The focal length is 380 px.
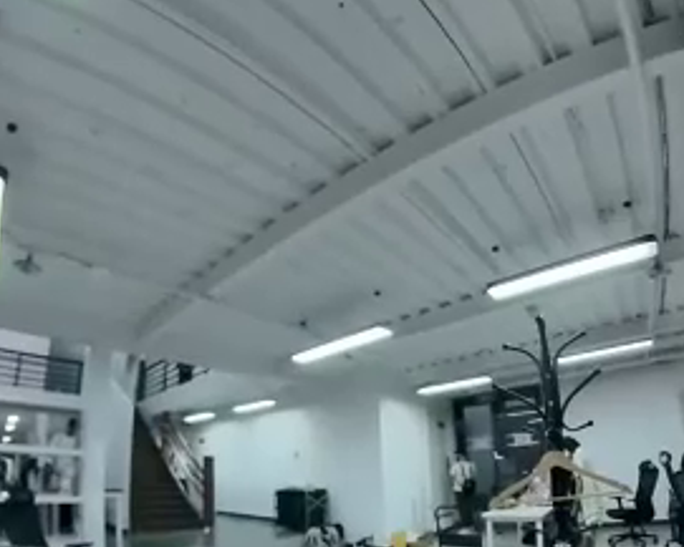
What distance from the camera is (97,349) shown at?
12.221ft

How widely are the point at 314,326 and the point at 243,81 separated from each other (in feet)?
9.969

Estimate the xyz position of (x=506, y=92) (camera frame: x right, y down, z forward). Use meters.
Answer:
(0.733, -0.868, 1.714)

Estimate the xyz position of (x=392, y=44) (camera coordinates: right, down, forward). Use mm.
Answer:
(205, -985, 1608)

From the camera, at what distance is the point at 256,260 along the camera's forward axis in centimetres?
266.1

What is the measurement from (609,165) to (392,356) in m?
3.994

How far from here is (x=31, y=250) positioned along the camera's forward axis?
8.752 feet

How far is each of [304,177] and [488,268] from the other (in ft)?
5.997

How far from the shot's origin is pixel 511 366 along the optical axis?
5.217 metres

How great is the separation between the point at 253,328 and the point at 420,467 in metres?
3.308

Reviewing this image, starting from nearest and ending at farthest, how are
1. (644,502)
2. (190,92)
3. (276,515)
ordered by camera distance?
1. (190,92)
2. (644,502)
3. (276,515)

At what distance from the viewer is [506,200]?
2501mm

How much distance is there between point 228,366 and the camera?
184.13 inches

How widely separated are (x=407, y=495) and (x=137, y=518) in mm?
4199

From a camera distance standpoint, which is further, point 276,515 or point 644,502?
point 276,515

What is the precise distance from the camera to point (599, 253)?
7.503 feet

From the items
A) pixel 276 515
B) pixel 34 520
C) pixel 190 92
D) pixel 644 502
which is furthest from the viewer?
pixel 276 515

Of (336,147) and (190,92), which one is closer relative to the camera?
(190,92)

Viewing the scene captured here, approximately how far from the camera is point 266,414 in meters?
5.975

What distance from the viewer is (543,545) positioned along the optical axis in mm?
2605

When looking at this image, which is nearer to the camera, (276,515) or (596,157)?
(596,157)

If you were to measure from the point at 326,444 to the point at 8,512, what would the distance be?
14.012ft

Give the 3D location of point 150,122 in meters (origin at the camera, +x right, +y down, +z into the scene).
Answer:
(-0.954, -0.812, 1.885)
